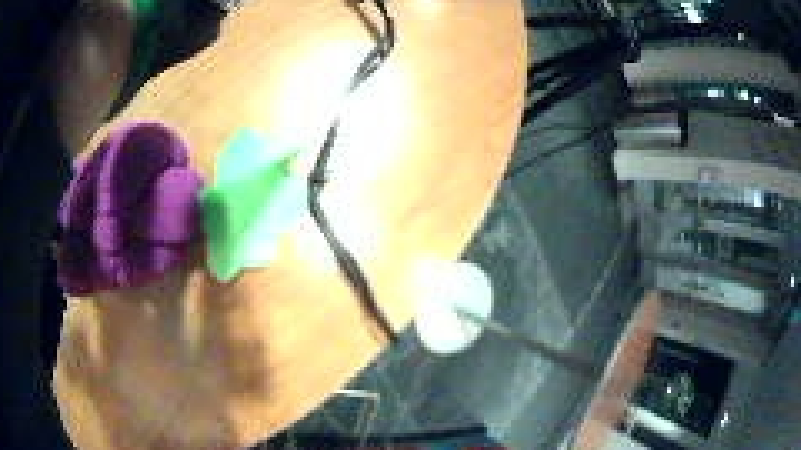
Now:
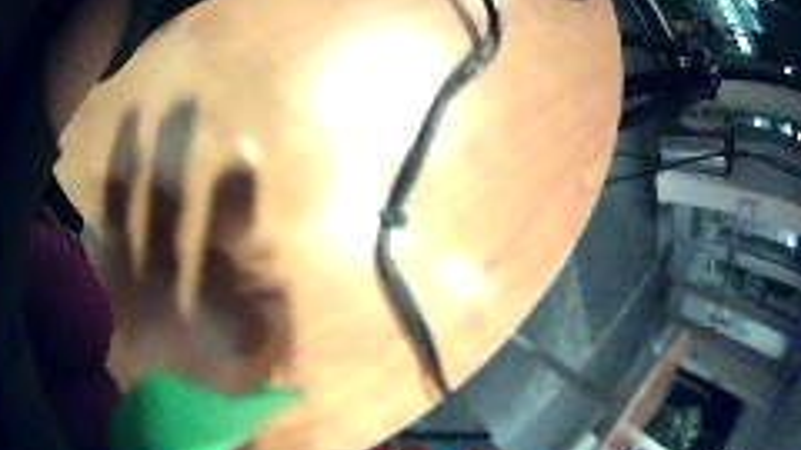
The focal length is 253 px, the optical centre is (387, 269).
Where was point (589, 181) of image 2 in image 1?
[497, 139]
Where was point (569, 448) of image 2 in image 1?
[566, 430]
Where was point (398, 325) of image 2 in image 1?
[337, 269]
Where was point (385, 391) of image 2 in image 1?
[334, 334]
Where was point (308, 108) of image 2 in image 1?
[253, 105]
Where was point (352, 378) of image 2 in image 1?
[303, 320]
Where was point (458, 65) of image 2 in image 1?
[364, 61]
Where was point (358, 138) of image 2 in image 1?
[291, 123]
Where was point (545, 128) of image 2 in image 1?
[449, 101]
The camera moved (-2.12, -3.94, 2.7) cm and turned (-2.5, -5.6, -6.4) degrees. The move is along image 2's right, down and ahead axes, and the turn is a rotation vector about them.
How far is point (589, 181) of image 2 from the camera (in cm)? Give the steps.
In image 1: (497, 139)
Lens distortion: too large to triangulate
Estimated depth ≈ 14.8 cm
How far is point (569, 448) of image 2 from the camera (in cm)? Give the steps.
In image 1: (566, 430)
Lens distortion: too large to triangulate
Estimated depth ≈ 229.0 cm
